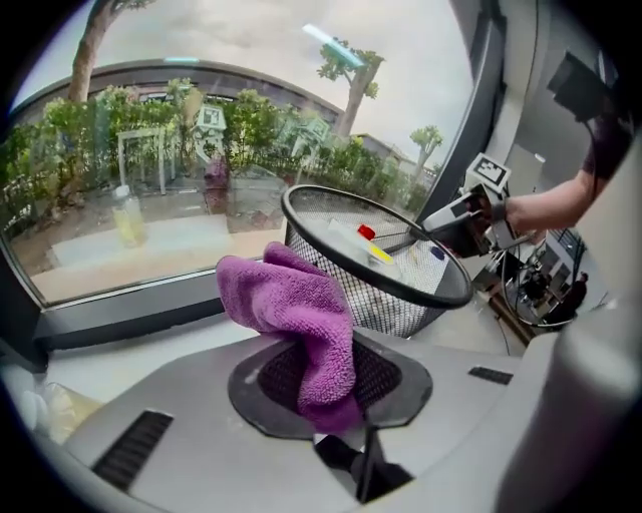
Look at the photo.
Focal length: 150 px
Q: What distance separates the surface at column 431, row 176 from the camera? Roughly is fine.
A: approximately 72 cm
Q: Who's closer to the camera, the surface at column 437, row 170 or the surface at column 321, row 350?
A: the surface at column 321, row 350
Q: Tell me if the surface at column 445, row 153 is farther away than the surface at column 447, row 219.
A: yes
